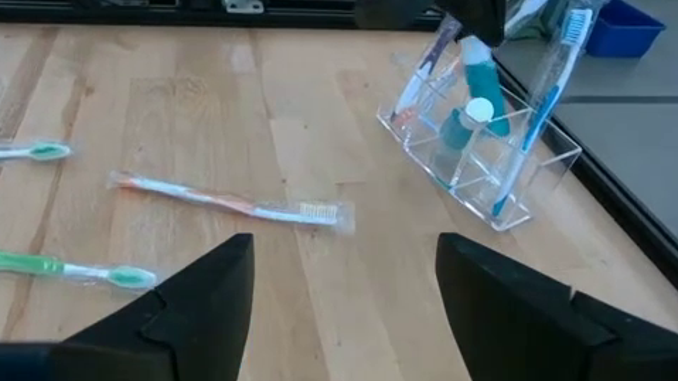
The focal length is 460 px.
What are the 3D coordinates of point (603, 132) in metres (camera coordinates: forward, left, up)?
(2.243, -1.237, 0.275)

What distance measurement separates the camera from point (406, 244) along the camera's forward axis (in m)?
0.380

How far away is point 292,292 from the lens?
1.073 feet

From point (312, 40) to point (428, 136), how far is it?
0.783ft

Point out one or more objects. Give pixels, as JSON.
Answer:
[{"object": "clear toothbrushing station", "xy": [479, 142]}]

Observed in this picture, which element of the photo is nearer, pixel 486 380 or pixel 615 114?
pixel 486 380

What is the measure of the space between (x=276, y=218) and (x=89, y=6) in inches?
15.69

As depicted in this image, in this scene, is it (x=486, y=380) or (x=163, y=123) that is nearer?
(x=486, y=380)

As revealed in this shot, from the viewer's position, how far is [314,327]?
311mm

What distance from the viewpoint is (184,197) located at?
37.0 cm

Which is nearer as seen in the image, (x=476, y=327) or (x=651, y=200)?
(x=476, y=327)

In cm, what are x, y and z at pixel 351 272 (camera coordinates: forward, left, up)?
(34.9, -0.8, -6.1)

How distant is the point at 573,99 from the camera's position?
2.430 metres

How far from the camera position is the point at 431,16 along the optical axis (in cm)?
68.0

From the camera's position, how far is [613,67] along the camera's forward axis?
2.816 metres

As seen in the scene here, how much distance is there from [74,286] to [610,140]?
2.393 m

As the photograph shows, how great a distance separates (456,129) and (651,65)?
3153 mm

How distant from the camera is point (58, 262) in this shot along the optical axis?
0.303 meters
